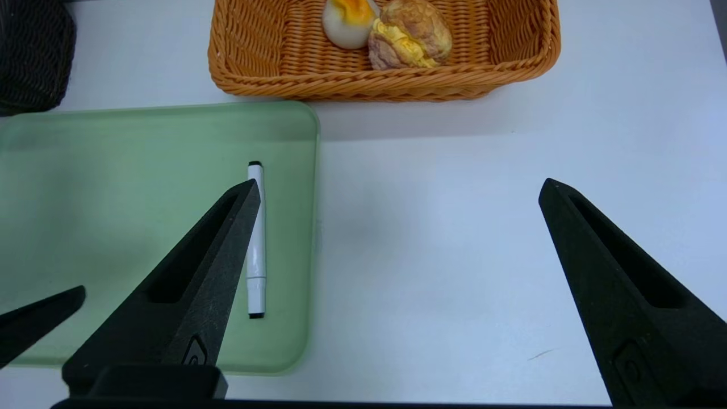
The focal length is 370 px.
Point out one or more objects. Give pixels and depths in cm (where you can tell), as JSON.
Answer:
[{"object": "cream puff", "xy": [412, 33], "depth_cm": 31.3}, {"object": "white marker pen", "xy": [256, 249]}, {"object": "bun", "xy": [347, 23], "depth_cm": 36.4}]

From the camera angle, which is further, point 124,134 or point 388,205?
point 124,134

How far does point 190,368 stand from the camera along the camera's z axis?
57mm

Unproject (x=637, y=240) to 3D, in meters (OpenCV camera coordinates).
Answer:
(0.243, 0.030, 0.327)

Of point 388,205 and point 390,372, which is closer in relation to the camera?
point 390,372

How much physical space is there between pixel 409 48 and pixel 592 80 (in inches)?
7.82

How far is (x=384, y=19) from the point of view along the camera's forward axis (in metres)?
0.323

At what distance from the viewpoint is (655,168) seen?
342 millimetres

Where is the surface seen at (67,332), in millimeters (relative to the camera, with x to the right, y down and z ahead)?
(-294, 124, 359)

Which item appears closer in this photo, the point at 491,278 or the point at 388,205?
the point at 491,278

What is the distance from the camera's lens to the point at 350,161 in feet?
1.235

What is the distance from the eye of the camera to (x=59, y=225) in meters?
0.390

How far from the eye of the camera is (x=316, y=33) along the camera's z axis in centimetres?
40.6

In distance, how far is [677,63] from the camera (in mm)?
367

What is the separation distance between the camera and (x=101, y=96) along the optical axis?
43.1 centimetres

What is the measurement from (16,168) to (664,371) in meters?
0.574

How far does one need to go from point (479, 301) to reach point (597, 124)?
0.692 ft

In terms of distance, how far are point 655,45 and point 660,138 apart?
0.105 metres
